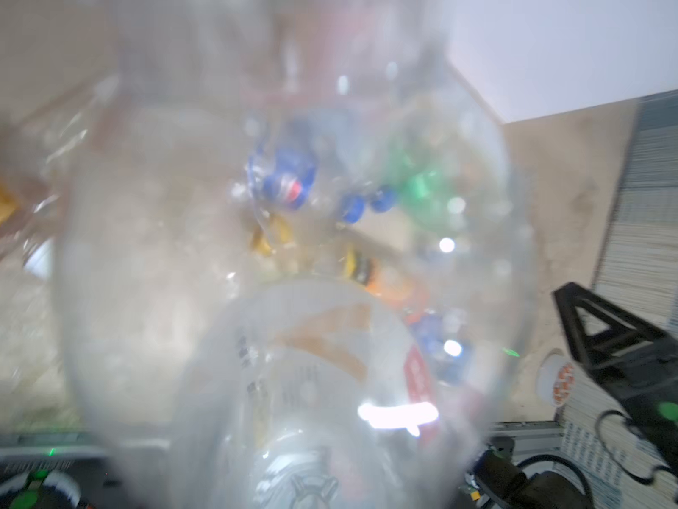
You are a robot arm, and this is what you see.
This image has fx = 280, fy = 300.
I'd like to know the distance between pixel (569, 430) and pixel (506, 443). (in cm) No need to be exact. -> about 25 centimetres
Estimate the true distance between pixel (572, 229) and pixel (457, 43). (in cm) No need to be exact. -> about 42 centimetres
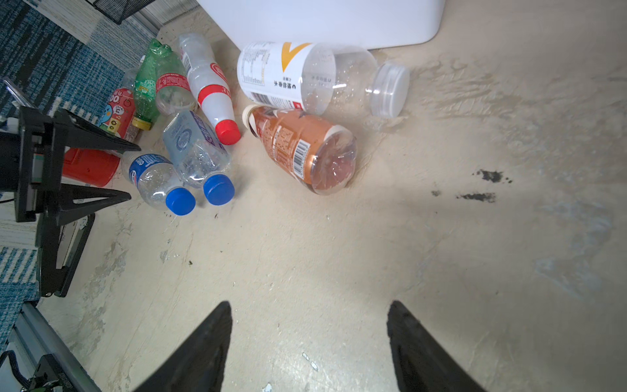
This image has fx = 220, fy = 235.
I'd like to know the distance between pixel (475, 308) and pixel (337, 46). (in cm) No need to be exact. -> about 27 centimetres
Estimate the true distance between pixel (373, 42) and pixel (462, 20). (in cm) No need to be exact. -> about 8 centimetres
